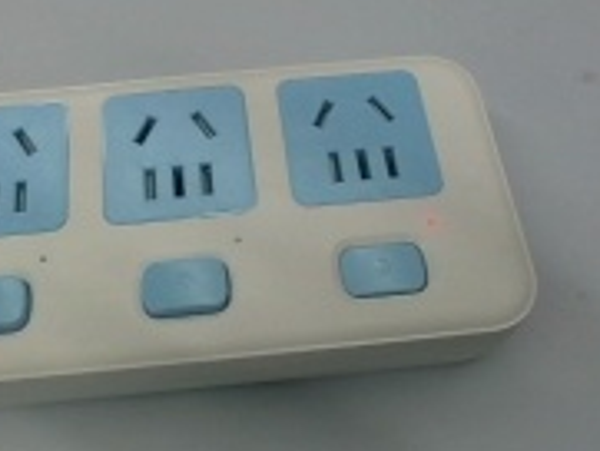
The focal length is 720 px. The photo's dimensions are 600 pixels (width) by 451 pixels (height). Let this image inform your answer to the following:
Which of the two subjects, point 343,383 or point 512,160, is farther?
point 512,160

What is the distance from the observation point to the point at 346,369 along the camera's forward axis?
162mm

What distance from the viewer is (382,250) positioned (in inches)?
6.16

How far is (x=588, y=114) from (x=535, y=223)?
0.132 ft

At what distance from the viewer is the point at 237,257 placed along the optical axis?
15.4 centimetres

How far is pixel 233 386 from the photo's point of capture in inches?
6.82

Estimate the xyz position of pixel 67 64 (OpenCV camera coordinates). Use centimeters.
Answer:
(-6.9, -4.8, 20.7)

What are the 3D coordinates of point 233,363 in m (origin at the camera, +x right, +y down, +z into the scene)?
(-0.014, 0.028, 0.150)

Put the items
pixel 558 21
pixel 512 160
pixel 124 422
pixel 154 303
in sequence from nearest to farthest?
pixel 154 303
pixel 124 422
pixel 512 160
pixel 558 21

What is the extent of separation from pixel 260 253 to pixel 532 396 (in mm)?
75

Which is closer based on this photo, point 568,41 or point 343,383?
point 343,383

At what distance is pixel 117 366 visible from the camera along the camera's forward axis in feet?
0.47

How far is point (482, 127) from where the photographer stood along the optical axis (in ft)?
0.56

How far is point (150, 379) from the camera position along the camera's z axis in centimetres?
15.2

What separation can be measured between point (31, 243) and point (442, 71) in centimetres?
10.4

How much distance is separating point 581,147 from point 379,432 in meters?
0.10

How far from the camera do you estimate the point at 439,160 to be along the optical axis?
16.6 cm

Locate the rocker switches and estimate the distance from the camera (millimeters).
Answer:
(190, 286), 149 millimeters
